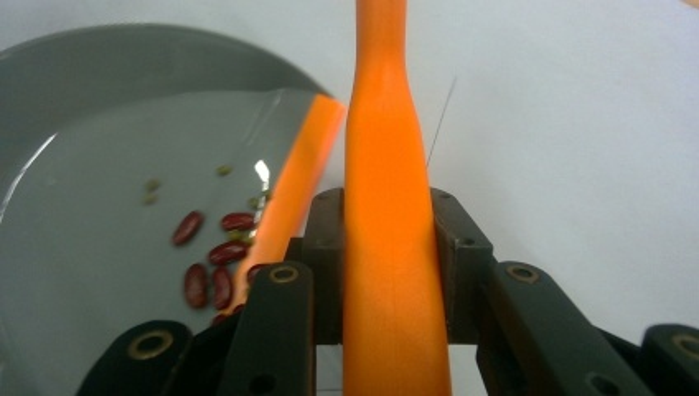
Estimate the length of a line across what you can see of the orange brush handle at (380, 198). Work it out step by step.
Physical size ≈ 2.2 cm
Opposite edges: (345, 198), (429, 198)
Apparent size = 429 - 345 = 84 px
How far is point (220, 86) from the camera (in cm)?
19.8
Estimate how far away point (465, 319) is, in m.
0.078
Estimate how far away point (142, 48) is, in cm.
17.6
